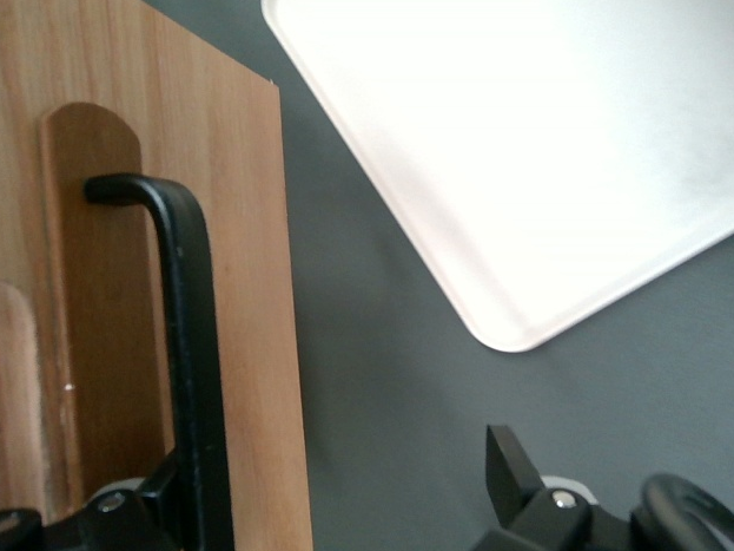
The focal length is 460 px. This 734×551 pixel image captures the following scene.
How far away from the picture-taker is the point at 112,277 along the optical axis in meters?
0.135

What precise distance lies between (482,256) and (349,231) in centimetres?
11.7

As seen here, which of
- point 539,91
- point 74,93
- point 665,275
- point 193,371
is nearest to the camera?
point 193,371

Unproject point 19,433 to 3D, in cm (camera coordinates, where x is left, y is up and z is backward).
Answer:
(8.9, -4.1, -11.7)

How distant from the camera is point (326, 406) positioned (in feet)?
1.370

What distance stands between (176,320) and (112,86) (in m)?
0.086

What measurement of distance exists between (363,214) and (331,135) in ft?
0.250

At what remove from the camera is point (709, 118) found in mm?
295

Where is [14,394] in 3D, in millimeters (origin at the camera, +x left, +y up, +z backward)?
(91, -31, -118)

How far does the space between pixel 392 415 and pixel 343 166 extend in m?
0.221

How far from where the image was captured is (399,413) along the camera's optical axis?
0.390 meters

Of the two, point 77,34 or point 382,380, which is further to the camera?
point 382,380

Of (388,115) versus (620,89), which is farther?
(388,115)

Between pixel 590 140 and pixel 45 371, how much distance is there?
340 millimetres

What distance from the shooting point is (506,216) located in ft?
1.135

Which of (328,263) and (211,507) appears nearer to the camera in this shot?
(211,507)

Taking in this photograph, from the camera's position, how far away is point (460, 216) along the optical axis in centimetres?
35.9

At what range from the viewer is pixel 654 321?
31.4 centimetres

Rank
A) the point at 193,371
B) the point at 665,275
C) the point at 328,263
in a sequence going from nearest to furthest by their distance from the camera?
the point at 193,371, the point at 665,275, the point at 328,263

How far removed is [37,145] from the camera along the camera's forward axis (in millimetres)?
121

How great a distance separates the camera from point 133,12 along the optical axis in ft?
0.521

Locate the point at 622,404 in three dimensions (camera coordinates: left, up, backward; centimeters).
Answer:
(-18.6, -9.4, -32.4)

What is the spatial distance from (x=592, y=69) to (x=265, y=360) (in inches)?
11.79
